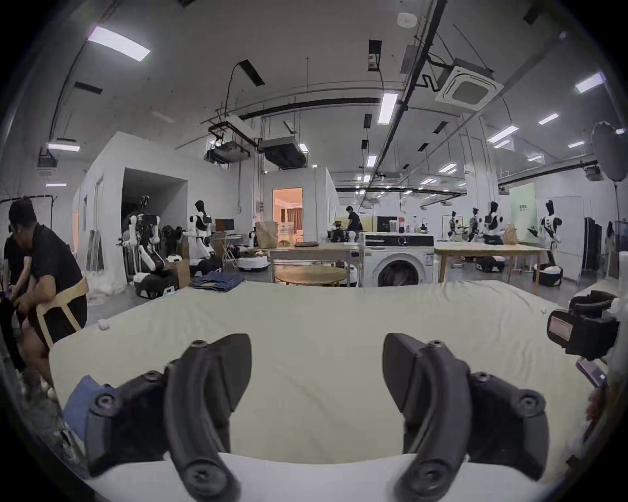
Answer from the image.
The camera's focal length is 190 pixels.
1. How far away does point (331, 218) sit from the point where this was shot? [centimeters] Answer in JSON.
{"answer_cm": 715.8}
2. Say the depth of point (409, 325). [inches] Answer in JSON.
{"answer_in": 21.0}
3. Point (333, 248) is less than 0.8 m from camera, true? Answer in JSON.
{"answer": false}
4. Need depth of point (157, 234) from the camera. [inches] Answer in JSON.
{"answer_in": 89.8}
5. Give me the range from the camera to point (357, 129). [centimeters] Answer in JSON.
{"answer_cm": 640.5}
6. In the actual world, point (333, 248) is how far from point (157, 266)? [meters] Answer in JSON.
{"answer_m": 2.456}
